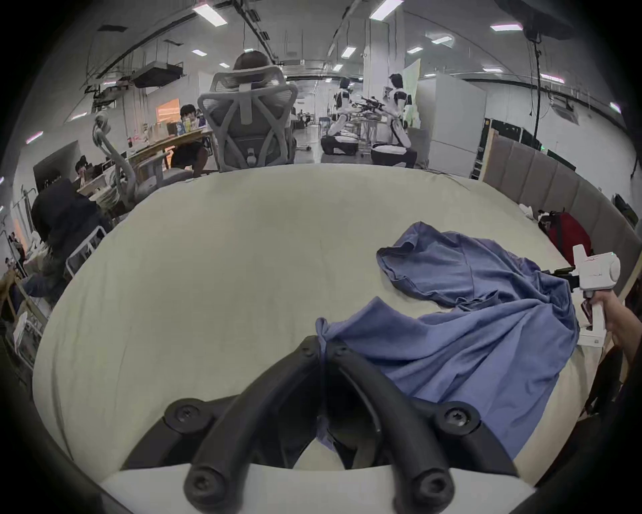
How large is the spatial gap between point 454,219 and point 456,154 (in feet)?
10.107

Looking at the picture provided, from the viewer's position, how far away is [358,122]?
3035mm

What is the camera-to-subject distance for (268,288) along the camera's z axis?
0.271 meters

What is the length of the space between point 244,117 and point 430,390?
1.089 m

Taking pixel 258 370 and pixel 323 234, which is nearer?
pixel 258 370

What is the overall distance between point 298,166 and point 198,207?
489 mm

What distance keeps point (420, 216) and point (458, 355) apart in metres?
0.382

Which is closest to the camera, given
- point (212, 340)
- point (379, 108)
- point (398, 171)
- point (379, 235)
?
point (212, 340)

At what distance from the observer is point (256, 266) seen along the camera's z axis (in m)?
0.306

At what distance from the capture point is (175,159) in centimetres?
171.7

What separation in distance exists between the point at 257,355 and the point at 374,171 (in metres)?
0.798

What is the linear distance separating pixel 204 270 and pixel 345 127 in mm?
3915

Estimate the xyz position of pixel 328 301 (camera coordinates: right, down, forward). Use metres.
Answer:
(0.009, 0.059, 0.254)

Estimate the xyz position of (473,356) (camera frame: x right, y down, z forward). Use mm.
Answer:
(166, 107, 144)

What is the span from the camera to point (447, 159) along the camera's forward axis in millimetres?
2426

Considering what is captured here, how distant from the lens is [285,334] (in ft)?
0.706

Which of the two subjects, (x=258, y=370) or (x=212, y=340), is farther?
(x=212, y=340)

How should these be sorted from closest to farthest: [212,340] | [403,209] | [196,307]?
[212,340] → [196,307] → [403,209]

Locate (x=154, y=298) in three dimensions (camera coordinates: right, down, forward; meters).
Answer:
(-0.288, 0.072, 0.242)

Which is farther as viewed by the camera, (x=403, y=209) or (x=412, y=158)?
(x=412, y=158)

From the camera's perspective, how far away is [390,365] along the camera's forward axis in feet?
0.512

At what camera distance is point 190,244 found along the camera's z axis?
357 millimetres

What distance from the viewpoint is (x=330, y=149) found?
3131 millimetres
